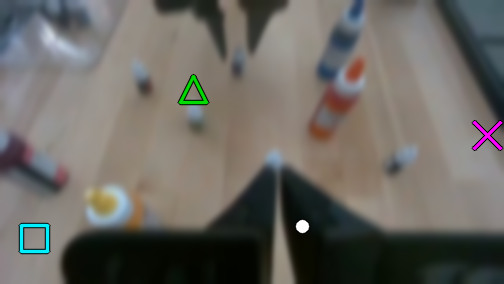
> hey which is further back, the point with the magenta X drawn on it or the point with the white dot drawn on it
That's the point with the magenta X drawn on it.
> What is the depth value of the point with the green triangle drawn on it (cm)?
The point with the green triangle drawn on it sits about 35 centimeters away.
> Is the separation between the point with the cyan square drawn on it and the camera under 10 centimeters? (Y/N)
N
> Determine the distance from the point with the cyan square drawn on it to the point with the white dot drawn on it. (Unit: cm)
It's about 29 centimeters.
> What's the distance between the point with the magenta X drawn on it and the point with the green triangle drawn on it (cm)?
They're about 41 centimeters apart.
